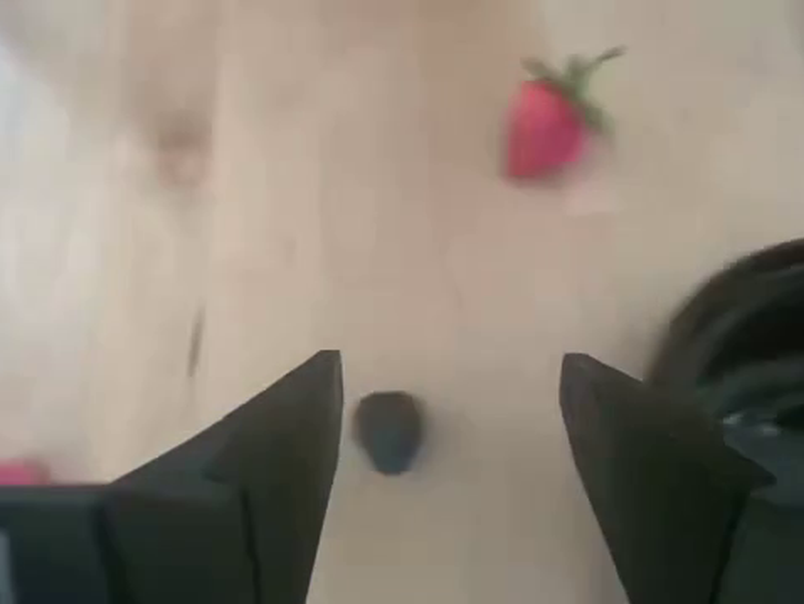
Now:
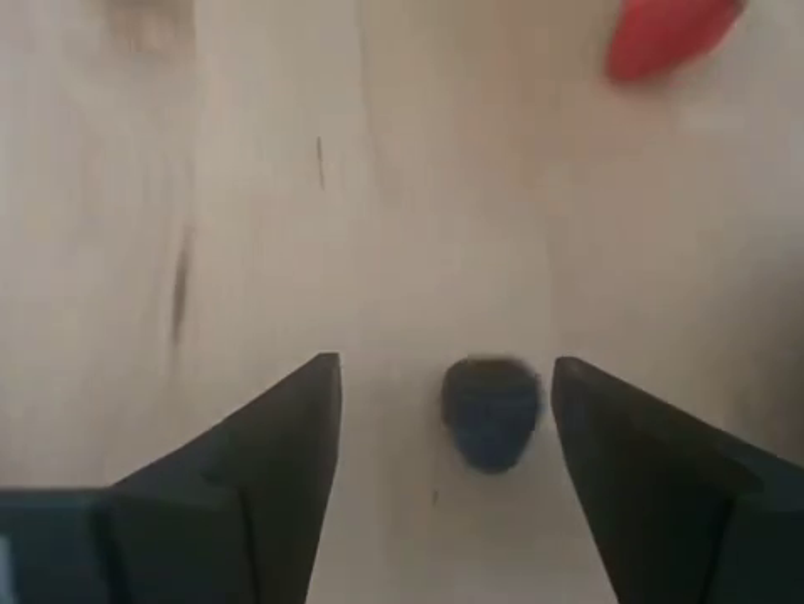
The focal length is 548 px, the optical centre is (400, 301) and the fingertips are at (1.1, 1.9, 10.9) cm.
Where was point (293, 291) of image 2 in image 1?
[268, 341]
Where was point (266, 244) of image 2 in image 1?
[252, 307]
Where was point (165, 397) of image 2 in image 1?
[183, 417]
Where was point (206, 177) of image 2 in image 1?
[215, 262]
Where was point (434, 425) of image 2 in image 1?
[347, 442]
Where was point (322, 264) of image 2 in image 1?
[288, 321]
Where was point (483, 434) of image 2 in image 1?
[382, 448]
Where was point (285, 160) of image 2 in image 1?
[267, 248]
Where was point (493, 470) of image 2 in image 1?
[391, 475]
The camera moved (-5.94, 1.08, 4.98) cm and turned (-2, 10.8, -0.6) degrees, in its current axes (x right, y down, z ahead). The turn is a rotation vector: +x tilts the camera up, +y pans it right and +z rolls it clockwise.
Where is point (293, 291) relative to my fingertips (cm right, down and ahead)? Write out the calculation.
In image 1: (268, 341)
Lens distortion: small
Corrected for the turn = (268, 341) rotated by (2, -10.8, 0.6) degrees = (152, 322)
Shift in x = 152 - 293 = -141 px
Pixels from centre = 152 - 400 = -248 px
Depth = (focal length * move right - pixels from centre * move ahead) / shift = (548 * (-5.94) - (-248) * 4.98) / (-141) = (-3255.12 - (-1235.04)) / (-141) = -2020.08 / (-141) = 14.3 cm
Right of the camera = (x - centre x) * depth / focal length = (293 - 400) * 14.3 / 548 = -2.8 cm
Down from the camera = (y - centre y) * depth / focal length = (291 - 301) * 14.3 / 548 = -0.3 cm
Offset = (right, down, depth) - fingertips = (-2.8, -0.3, 14.3) - (1.1, 1.9, 10.9) = (-3.9, -2.2, 3.4) cm
Would closing now pinch that exact spot? no
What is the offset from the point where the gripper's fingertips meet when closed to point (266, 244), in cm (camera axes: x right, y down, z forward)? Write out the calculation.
In image 1: (252, 307)
Lens distortion: small
Corrected for the turn = (252, 307) rotated by (2, -10.8, 0.6) degrees = (134, 285)
Shift in x = 134 - 266 = -132 px
Pixels from centre = 134 - 400 = -266 px
Depth = (focal length * move right - pixels from centre * move ahead) / shift = (548 * (-5.94) - (-266) * 4.98) / (-132) = (-3255.12 - (-1324.68)) / (-132) = -1930.44 / (-132) = 14.6 cm
Right of the camera = (x - centre x) * depth / focal length = (266 - 400) * 14.6 / 548 = -3.6 cm
Down from the camera = (y - centre y) * depth / focal length = (244 - 301) * 14.6 / 548 = -1.5 cm
Offset = (right, down, depth) - fingertips = (-3.6, -1.5, 14.6) - (1.1, 1.9, 10.9) = (-4.7, -3.4, 3.7) cm
Would closing now pinch that exact spot? no
